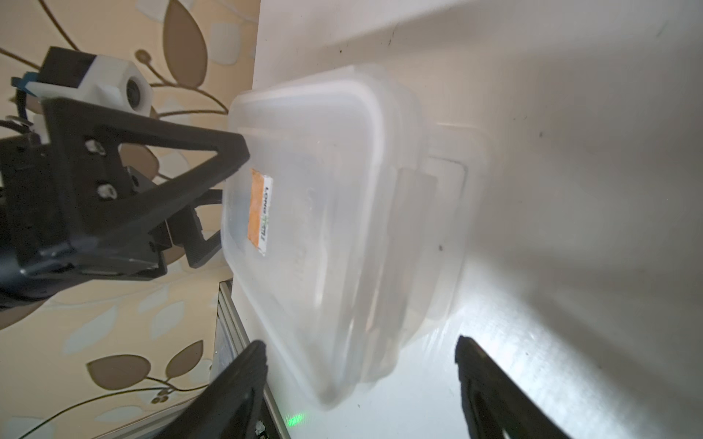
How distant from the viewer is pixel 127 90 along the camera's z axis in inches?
5.44

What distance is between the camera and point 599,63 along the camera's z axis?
9.1 cm

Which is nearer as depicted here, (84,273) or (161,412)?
(84,273)

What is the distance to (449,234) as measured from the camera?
5.30 inches

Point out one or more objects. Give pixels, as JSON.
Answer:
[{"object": "box", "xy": [323, 228]}]

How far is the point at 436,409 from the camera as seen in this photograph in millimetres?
141

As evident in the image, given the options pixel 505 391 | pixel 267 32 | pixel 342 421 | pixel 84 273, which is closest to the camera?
pixel 505 391

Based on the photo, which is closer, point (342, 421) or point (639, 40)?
point (639, 40)

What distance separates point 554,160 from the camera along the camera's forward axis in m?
0.101

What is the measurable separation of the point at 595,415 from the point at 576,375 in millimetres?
13

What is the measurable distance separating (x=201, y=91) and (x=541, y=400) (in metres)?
0.539

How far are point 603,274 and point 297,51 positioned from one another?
0.293 m

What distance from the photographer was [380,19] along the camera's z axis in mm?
171

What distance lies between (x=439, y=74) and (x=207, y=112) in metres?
0.439

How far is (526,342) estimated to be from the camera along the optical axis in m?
0.109

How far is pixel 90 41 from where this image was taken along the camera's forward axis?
0.328 metres

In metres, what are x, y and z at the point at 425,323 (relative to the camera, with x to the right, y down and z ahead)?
(0.041, 0.059, 0.146)

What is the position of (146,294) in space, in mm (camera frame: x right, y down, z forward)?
(-375, 131, 438)
